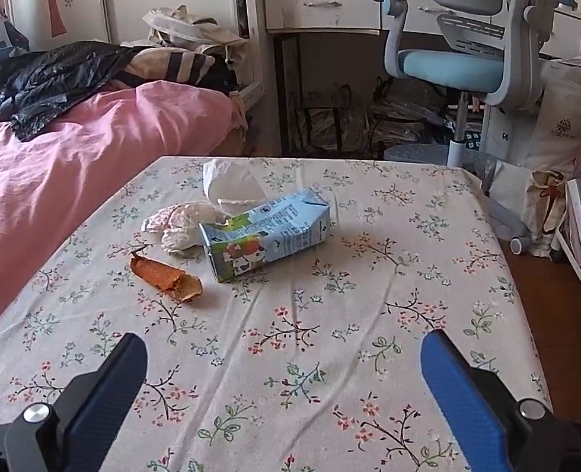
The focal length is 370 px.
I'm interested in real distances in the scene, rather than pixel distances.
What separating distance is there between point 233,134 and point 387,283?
27.15 inches

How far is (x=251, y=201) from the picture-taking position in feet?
1.375

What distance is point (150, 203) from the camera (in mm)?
476

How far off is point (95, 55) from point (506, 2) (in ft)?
3.665

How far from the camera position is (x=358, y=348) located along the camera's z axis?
27.0 centimetres

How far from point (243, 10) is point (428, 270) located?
3.997 feet

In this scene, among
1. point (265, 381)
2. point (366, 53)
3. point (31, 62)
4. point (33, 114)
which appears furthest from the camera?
point (366, 53)

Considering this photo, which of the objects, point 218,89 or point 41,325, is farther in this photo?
point 218,89

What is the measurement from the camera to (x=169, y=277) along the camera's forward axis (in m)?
0.324

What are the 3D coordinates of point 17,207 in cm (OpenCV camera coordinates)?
(-37.5, -4.0, 39.8)

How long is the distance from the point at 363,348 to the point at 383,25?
48.07 inches

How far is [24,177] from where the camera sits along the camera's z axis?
0.460m

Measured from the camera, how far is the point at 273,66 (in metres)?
1.305

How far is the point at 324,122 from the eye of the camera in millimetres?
1576

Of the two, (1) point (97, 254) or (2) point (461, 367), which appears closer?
(2) point (461, 367)

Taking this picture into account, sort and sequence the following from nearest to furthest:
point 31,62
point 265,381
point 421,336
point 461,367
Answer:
point 461,367 → point 265,381 → point 421,336 → point 31,62

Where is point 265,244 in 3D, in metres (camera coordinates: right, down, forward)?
(-0.023, 0.007, 0.340)

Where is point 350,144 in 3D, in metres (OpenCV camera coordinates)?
(0.270, -0.411, 1.603)

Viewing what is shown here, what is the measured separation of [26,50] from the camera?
1166mm

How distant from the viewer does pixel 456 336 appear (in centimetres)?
26.9

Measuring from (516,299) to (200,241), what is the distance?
1.066ft

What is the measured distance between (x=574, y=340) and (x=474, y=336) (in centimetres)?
78.2

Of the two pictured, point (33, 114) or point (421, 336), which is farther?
point (33, 114)
